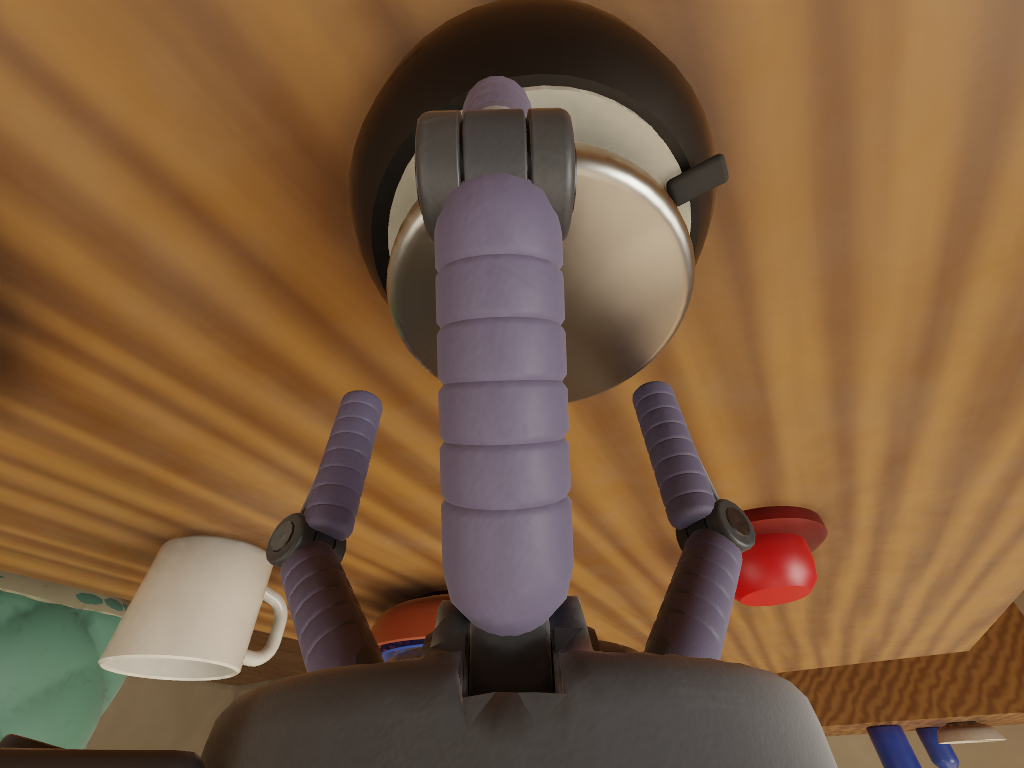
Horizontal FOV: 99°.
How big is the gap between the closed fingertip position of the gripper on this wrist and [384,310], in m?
0.083

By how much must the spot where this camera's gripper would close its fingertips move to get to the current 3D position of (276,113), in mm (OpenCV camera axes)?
(-71, -68, 4)

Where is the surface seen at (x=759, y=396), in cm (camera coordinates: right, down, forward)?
(13.7, 0.7, 24.3)

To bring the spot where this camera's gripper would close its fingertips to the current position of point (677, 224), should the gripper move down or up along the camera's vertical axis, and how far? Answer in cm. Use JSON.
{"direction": "up", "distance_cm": 2.1}

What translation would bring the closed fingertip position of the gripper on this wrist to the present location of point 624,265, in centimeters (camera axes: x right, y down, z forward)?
(3.0, -1.4, -2.2)

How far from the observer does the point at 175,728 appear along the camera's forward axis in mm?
4302

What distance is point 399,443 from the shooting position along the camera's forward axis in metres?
0.267

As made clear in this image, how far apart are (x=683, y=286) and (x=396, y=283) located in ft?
0.244

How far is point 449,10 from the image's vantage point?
0.118 metres

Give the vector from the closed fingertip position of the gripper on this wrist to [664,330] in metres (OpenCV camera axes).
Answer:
(0.046, 0.001, -0.006)

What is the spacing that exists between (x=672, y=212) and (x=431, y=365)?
0.254ft

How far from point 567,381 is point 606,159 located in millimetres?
67

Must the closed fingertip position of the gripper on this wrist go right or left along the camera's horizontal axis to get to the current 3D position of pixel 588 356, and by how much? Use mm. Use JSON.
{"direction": "right", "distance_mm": 25}

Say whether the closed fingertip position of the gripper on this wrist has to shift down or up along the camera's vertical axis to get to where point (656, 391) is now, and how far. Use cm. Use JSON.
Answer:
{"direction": "down", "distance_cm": 1.8}

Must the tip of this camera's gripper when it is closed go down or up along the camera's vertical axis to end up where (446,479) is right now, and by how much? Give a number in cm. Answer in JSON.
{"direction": "down", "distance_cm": 2.5}

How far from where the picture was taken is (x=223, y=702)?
4720 millimetres

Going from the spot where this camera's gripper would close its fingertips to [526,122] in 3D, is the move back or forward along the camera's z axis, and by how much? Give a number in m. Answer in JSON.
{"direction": "back", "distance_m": 0.087}

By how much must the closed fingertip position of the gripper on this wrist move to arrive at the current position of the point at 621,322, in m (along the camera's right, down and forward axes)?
(0.033, -0.001, -0.009)

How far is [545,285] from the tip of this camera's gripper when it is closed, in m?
0.090

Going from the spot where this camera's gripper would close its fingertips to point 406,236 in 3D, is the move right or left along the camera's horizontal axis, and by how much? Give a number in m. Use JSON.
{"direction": "left", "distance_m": 0.023}
